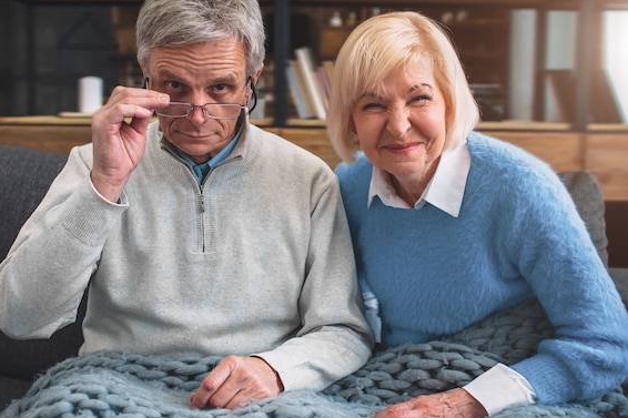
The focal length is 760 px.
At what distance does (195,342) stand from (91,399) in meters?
0.30

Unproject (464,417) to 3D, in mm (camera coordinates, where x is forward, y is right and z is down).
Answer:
(1248, 248, 344)

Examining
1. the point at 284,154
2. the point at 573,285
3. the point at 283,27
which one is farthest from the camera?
the point at 283,27

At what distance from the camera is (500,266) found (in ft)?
4.41

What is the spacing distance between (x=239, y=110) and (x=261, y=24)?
169 millimetres

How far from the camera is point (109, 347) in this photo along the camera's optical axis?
140cm

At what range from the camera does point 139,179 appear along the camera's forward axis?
4.72 feet

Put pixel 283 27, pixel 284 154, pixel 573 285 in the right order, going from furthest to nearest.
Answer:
pixel 283 27 → pixel 284 154 → pixel 573 285

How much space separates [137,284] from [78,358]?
0.54ft

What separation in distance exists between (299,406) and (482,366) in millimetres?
348

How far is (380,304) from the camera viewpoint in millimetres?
1448

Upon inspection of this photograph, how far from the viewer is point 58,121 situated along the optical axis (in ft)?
8.25

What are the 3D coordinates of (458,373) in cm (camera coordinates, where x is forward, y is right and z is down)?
(128, 25, 28)

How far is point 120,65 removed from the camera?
284cm

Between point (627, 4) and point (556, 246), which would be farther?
point (627, 4)

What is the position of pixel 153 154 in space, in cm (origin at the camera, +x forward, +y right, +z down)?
(146, -31, -10)

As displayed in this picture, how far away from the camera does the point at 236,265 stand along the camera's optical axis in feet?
4.60

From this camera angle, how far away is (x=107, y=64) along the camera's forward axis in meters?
2.84

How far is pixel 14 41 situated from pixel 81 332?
1.73 metres

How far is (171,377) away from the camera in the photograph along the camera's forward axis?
1291 millimetres

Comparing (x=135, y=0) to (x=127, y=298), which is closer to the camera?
(x=127, y=298)

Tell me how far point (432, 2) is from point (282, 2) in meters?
0.63
